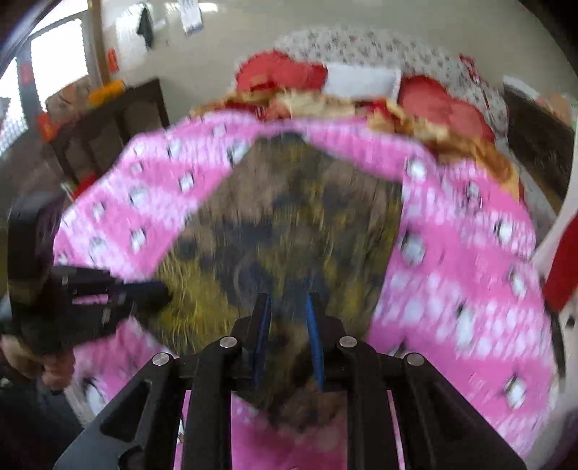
The point at 303,416 further away than the white pillow located at 361,81?
No
From the viewpoint of this shot, is the point at 212,260 under 3.5 inches away?
No
Is it more than 5 inches from the camera to the point at 476,239?
Yes
Find the real distance, not the image one, between the point at 365,233 and the white pillow located at 361,81.
28.7 inches
Is the point at 227,247 less than 5 inches from the camera?
No
Could you figure out which of the point at 417,328 and the point at 209,66 is farther away?
The point at 209,66
How far is the point at 365,233 from where the picture was taken?
8.8 inches
